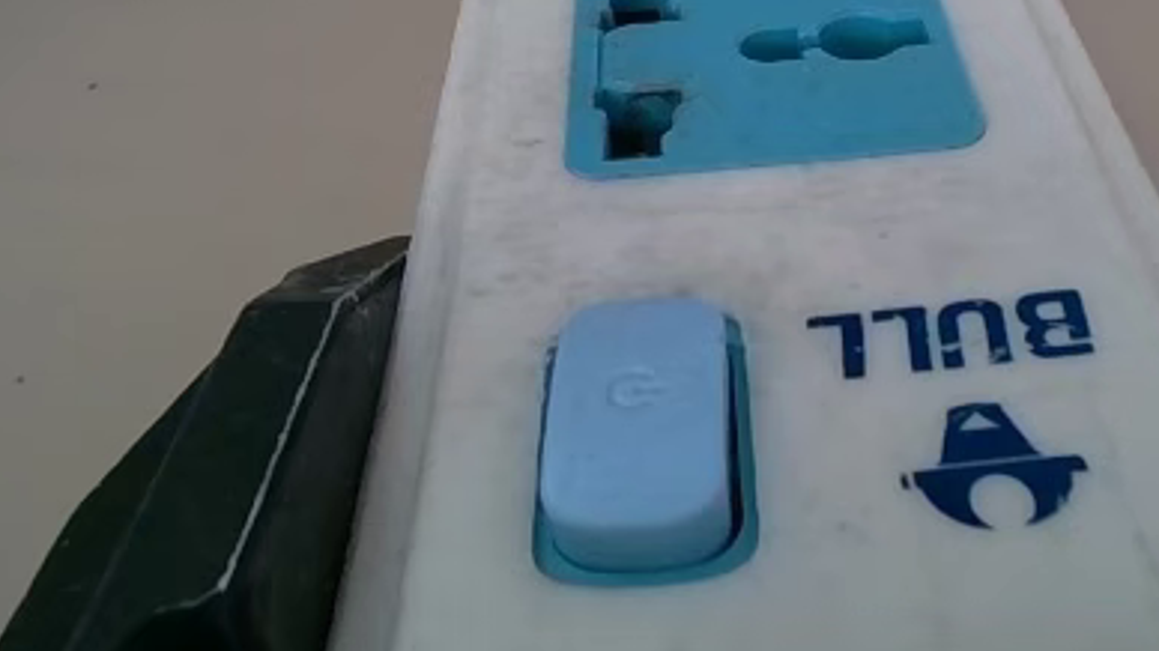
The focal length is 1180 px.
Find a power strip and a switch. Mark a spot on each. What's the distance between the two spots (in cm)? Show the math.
Power strip: at (831, 449), depth ~ 6.8 cm
Switch: at (637, 413), depth ~ 6.6 cm
Difference in the image plane ~ 1.1 cm
Depth difference = 6.8 - 6.6 = 0.2 cm
Total distance = sqrt(difference in the image plane**2 + depth difference**2) = sqrt(1.1**2 + 0.2**2) = 1.1 cm
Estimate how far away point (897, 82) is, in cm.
9.4
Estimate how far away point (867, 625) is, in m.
0.060
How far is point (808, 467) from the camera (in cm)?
6.7
